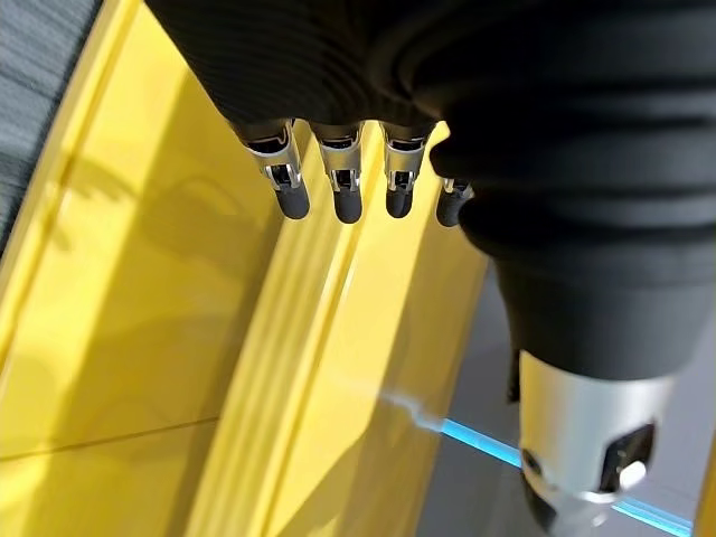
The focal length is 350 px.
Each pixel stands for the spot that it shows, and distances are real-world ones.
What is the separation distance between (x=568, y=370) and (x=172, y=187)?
19.15 inches

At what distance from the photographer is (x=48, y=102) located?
471 millimetres

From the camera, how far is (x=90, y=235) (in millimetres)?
368

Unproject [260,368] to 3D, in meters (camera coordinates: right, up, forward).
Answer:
(-0.056, -0.042, 0.185)

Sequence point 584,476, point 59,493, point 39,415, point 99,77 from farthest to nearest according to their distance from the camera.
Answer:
point 59,493, point 39,415, point 99,77, point 584,476

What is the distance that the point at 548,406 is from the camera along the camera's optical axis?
6.9 centimetres

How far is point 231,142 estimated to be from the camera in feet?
1.636

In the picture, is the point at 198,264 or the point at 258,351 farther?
the point at 198,264

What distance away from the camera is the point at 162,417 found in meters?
0.516

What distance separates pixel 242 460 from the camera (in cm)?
18.3

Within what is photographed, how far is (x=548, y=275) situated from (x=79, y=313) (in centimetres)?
46.9

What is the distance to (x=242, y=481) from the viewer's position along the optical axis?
0.182 m

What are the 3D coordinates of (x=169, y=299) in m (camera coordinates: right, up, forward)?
(-0.265, -0.014, 0.475)

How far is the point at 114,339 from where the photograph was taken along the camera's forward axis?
0.421 metres

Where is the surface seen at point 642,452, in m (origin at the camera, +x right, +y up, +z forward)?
(0.053, -0.032, 0.067)

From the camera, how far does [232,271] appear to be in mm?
565

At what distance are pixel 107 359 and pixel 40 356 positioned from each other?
2.75 inches

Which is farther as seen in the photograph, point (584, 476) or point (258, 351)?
point (258, 351)

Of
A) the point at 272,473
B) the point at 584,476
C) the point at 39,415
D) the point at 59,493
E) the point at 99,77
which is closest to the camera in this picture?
the point at 584,476

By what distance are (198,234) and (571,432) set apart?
0.514 metres

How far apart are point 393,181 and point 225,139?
1.400ft

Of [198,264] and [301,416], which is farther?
[198,264]

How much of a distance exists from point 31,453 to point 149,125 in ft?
1.239
